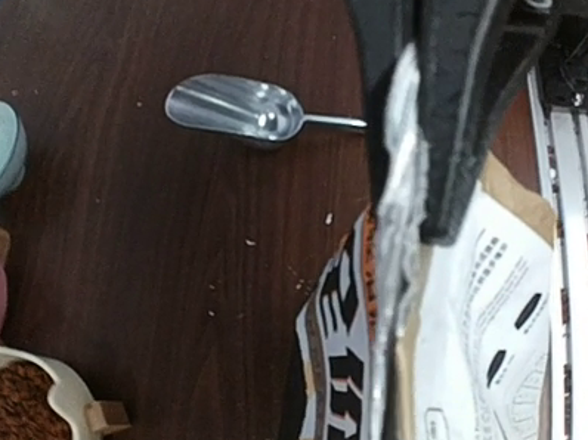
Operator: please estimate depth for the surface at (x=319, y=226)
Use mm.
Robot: 414
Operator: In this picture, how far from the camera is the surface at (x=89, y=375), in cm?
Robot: 39.8
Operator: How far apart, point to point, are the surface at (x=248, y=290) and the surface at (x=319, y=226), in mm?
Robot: 79
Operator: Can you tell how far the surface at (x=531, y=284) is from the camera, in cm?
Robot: 17.2
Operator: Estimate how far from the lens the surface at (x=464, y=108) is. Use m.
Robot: 0.076
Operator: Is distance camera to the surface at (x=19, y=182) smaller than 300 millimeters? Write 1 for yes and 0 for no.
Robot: 0
